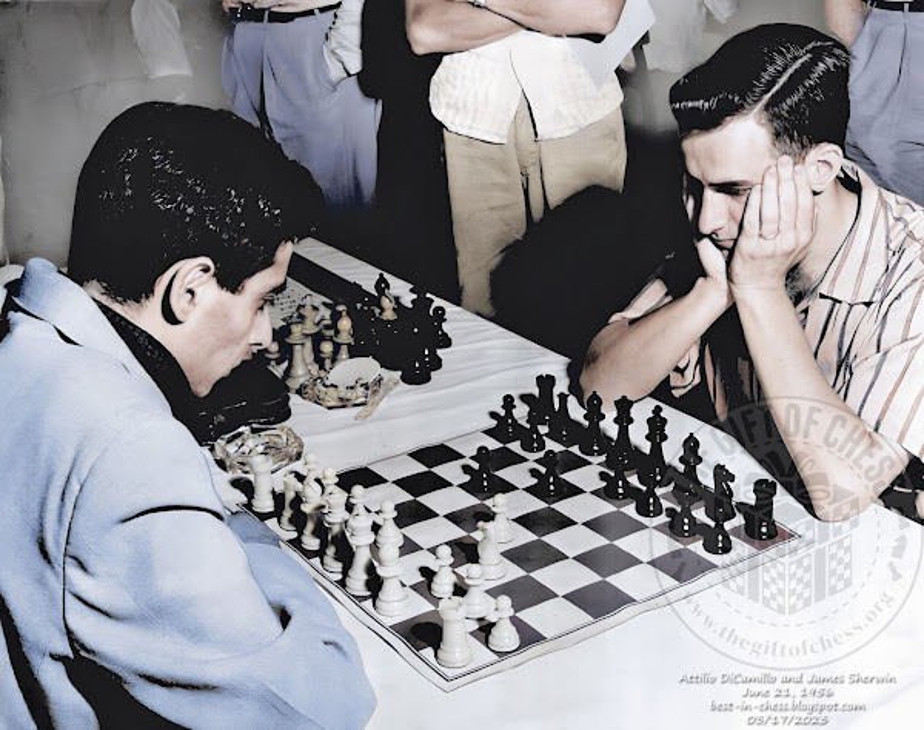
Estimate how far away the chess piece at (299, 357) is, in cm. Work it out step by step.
Opposite edges: (296, 321), (294, 392)
Physical span ≈ 16.6 cm
Apparent span = sqrt((296 - 294)^2 + (392 - 321)^2) = 71 px
Focal length ≈ 1150 px
Distance from the camera = focal length * physical span / apparent span = 1150 * 16.6 / 71 = 268.9 cm
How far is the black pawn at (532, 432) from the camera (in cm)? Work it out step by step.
Opposite edges: (528, 410), (540, 452)
Physical span ≈ 8.5 cm
Apparent span = sqrt((540 - 528)^2 + (452 - 410)^2) = 44 px
Distance from the camera = focal length * physical span / apparent span = 1150 * 8.5 / 44 = 222.2 cm
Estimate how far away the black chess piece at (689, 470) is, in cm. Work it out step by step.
Opposite edges: (695, 437), (687, 494)
Physical span ≈ 10.4 cm
Apparent span = sqrt((695 - 687)^2 + (494 - 437)^2) = 58 px
Distance from the camera = focal length * physical span / apparent span = 1150 * 10.4 / 58 = 206.2 cm
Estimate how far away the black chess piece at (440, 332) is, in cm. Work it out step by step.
Opposite edges: (437, 305), (445, 348)
Physical span ≈ 10.6 cm
Apparent span = sqrt((445 - 437)^2 + (348 - 305)^2) = 44 px
Distance from the camera = focal length * physical span / apparent span = 1150 * 10.6 / 44 = 277.0 cm
